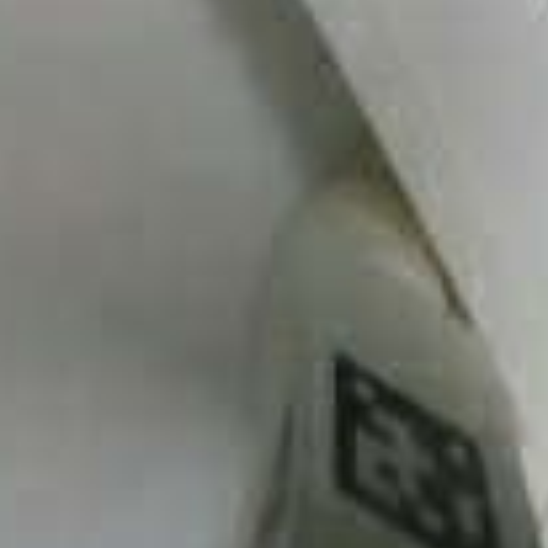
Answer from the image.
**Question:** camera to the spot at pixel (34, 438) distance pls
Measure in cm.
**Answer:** 16.0 centimetres

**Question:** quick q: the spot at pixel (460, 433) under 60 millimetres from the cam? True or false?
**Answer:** False

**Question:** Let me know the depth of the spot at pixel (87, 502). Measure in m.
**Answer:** 0.162 metres

